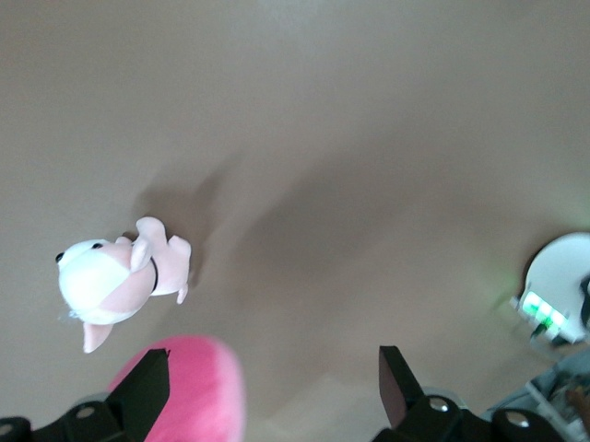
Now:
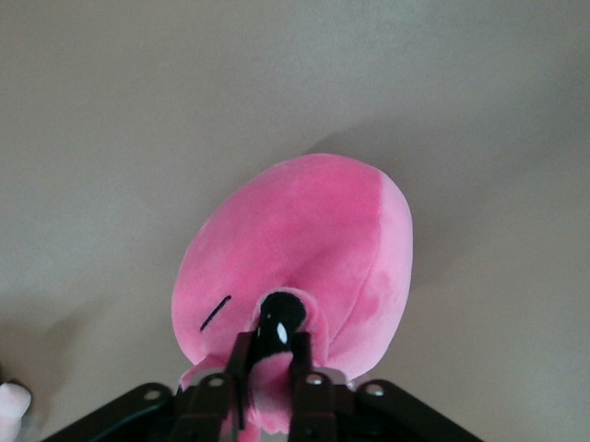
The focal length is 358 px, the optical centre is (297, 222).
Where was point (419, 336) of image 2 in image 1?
[448, 127]
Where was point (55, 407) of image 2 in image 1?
[207, 252]
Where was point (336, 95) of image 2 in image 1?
out of view
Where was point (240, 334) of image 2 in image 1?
moved
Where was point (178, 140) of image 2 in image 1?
[280, 20]
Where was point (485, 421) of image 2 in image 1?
[496, 179]
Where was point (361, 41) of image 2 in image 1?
out of view
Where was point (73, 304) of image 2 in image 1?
[215, 163]
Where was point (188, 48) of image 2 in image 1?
out of view
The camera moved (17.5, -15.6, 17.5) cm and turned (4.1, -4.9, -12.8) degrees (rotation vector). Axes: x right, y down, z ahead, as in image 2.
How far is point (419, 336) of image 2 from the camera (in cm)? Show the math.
Match in image 1: (448, 127)
Lens distortion: small
Corrected for the turn = (448, 127) rotated by (-4.1, 4.9, 12.8) degrees = (498, 190)
Disparity in y = 190 - 336 = -146 px
Pixels from centre = 190 - 222 = -32 px
Depth = (focal length * move down - pixels from centre * move ahead) / disparity = (358 * (-15.6) - (-32) * 17.5) / (-146) = (-5584.8 - (-560)) / (-146) = -5024.8 / (-146) = 34.4 cm
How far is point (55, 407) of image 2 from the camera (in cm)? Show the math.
Match in image 1: (207, 252)
Lens distortion: small
Corrected for the turn = (207, 252) rotated by (-4.1, 4.9, 12.8) degrees = (231, 260)
Disparity in x = 231 - 55 = 176 px
Pixels from centre = 231 - 297 = -66 px
Depth = (focal length * move right - pixels from centre * move ahead) / disparity = (358 * 17.5 - (-66) * 17.5) / 176 = (6265 - (-1155)) / 176 = 7420 / 176 = 42.2 cm
